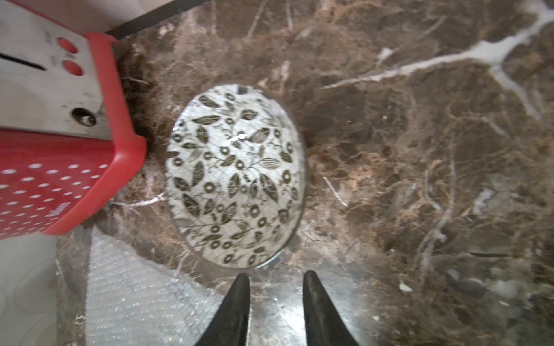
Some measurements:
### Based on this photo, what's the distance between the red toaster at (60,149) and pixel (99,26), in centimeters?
approximately 25.1cm

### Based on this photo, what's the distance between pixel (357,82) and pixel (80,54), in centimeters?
approximately 29.1cm

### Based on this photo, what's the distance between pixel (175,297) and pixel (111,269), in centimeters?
approximately 13.7cm

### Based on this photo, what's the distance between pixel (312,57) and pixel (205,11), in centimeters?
approximately 13.7cm

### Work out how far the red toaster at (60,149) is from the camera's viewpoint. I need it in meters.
approximately 0.172m

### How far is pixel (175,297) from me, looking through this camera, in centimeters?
approximately 23.5cm

